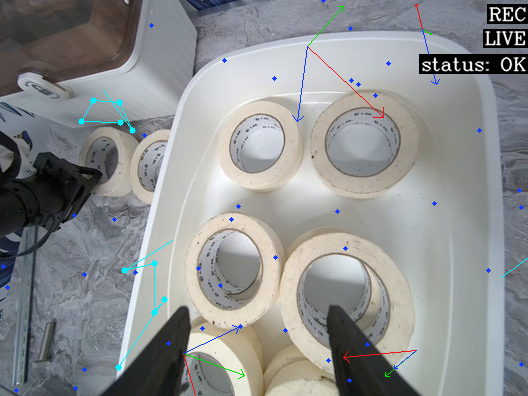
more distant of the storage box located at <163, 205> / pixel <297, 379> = The storage box located at <163, 205>.
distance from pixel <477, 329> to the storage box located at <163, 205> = 0.324 meters.
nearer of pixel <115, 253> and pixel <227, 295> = Pixel <227, 295>.
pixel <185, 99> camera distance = 0.293 meters.
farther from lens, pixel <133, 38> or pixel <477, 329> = Pixel <133, 38>.
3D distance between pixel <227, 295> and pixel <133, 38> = 0.330 meters.
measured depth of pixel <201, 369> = 0.311 meters.
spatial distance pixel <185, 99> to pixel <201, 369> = 0.346 meters.
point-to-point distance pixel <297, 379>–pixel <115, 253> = 0.343 meters.
